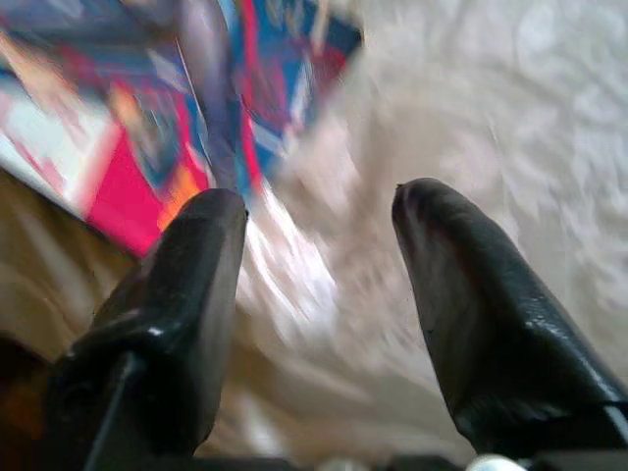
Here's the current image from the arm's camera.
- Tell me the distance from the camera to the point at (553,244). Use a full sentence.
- The point at (553,244) lies at roughly 19.8cm from the camera.
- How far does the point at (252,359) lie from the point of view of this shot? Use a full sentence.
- The distance between the lens and the point at (252,359) is 16.4cm.
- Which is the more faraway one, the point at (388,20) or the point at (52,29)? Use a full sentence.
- Of the point at (388,20) and the point at (52,29), the one sitting further away is the point at (388,20).
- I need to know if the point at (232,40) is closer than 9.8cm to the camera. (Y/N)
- N
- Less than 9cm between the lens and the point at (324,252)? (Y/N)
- N
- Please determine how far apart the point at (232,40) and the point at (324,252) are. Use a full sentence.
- From the point at (232,40) to the point at (324,252) it is 9.5cm.
